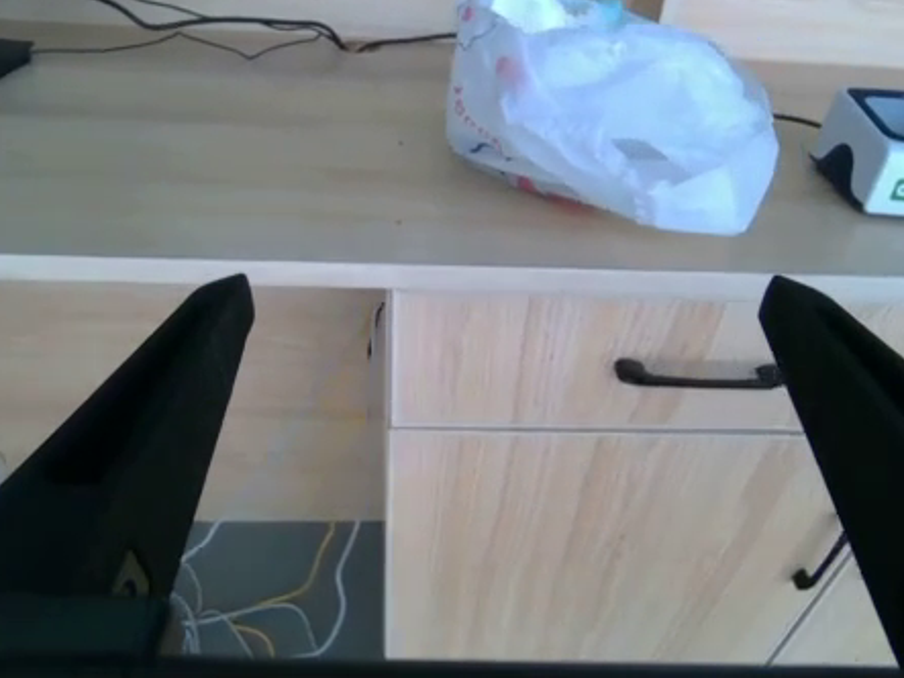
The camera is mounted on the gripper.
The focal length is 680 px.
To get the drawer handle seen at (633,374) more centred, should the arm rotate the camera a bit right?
Yes.

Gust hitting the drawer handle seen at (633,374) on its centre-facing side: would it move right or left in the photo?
Right.

